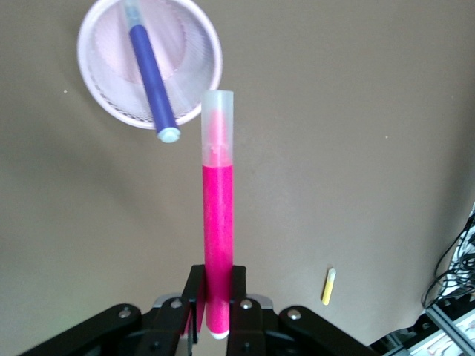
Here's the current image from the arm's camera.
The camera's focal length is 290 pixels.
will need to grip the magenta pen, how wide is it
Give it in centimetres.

About 1.4 centimeters.

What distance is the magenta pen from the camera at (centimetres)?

About 12.4 centimeters.

